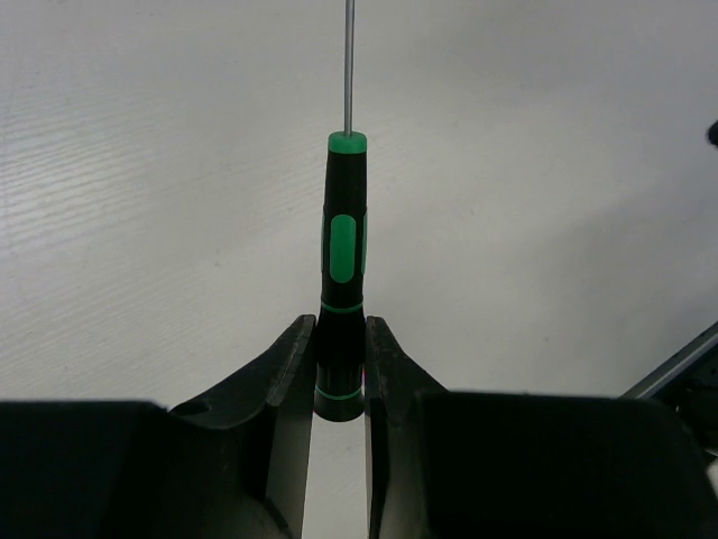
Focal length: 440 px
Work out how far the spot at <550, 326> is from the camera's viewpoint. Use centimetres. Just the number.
37.5
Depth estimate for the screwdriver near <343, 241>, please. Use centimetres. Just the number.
11.8
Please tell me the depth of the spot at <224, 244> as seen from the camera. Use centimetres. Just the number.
27.2
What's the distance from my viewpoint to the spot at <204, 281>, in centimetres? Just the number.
26.8
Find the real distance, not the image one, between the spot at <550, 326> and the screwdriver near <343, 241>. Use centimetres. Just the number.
31.3
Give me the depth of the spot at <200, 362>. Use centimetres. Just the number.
26.9
